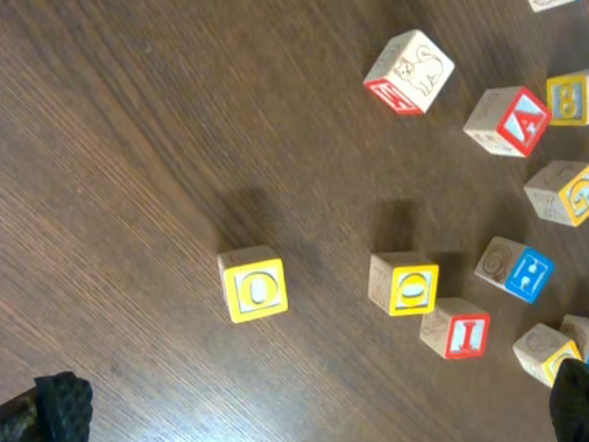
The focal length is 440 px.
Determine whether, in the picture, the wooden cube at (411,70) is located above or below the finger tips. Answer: The wooden cube at (411,70) appears above the finger tips in the picture.
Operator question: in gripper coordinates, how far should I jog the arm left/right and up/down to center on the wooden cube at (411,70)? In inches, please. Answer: Go 2.1 inches to the right and 2.0 inches up.
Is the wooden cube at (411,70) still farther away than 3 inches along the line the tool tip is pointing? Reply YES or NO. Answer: YES
